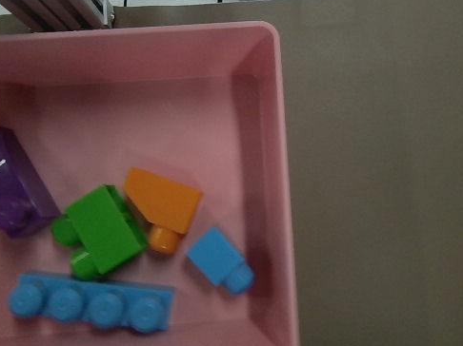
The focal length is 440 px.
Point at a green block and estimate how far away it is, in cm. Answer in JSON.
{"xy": [100, 221], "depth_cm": 36.3}
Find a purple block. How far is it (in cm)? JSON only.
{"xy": [22, 204], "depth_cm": 34.1}
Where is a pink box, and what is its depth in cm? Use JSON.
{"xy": [180, 103], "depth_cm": 40.8}
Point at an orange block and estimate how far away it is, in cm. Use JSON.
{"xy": [168, 202], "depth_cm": 36.6}
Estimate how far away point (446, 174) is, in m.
0.408
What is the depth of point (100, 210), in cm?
36.4
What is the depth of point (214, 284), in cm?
38.2
